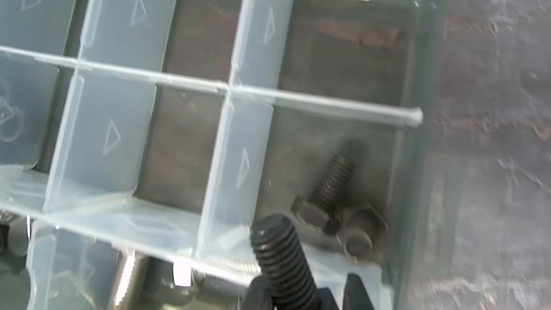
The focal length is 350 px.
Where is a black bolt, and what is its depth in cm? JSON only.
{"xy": [277, 247], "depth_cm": 8.3}
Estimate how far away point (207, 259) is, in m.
0.131
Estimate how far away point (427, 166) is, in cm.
17.1
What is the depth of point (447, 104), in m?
0.172
